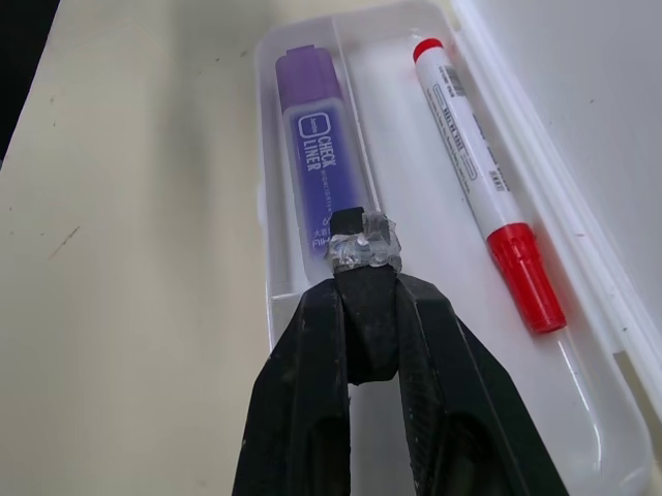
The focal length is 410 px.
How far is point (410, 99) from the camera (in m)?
0.183
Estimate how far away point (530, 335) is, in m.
0.137
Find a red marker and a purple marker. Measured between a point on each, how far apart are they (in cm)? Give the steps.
Red marker: pixel (481, 176), depth ≈ 14.6 cm
Purple marker: pixel (322, 145), depth ≈ 14.7 cm
Offset in the image plane ≈ 5.8 cm
Depth offset = 14.7 − 14.6 = 0.1 cm
Straight-line distance = √(offset in the image plane² + depth offset²) = √(5.8² + 0.1²) = 5.8 cm
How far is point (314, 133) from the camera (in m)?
0.150
